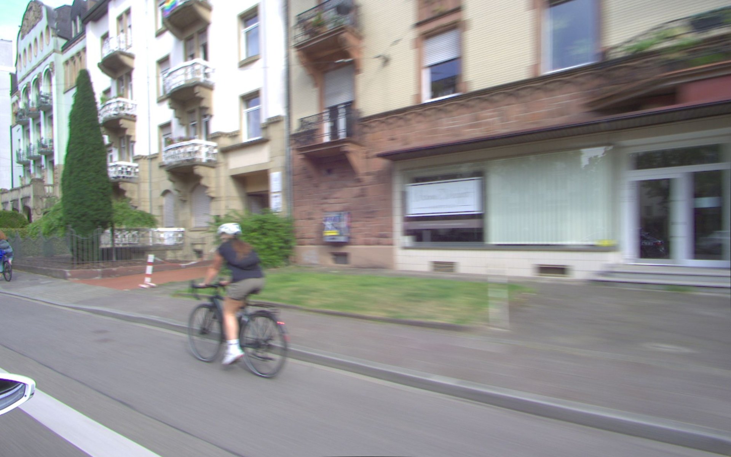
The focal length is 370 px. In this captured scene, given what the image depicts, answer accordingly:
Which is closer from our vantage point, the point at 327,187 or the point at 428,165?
the point at 428,165

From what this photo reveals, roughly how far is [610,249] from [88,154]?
1724cm

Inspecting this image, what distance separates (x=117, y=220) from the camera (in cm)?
1563

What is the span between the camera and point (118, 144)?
76.4ft

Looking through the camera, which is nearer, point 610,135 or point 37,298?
point 610,135

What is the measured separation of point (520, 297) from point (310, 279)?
5.28m

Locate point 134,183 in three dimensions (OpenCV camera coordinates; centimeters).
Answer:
(-1351, -292, 2177)

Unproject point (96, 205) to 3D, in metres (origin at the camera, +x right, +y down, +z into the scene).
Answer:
(-10.11, -1.10, 14.01)

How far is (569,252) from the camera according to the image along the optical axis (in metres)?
9.37

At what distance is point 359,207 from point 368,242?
124 centimetres

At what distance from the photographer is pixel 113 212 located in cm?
1595

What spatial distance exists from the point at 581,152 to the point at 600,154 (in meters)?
0.39

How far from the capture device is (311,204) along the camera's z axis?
14448 millimetres

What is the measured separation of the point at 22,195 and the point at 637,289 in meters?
39.8

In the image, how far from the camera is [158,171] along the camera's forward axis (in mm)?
21391

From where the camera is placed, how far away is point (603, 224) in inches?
354

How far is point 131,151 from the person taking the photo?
74.8 feet

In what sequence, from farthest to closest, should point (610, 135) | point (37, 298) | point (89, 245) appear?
point (89, 245), point (37, 298), point (610, 135)

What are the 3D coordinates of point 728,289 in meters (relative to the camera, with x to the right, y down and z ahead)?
(6.83, 0.98, 7.05)

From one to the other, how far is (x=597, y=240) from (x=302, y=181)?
10.1m

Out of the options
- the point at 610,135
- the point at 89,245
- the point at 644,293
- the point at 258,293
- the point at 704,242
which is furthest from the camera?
the point at 89,245

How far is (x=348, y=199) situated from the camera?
528 inches

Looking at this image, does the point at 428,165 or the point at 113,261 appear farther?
the point at 113,261
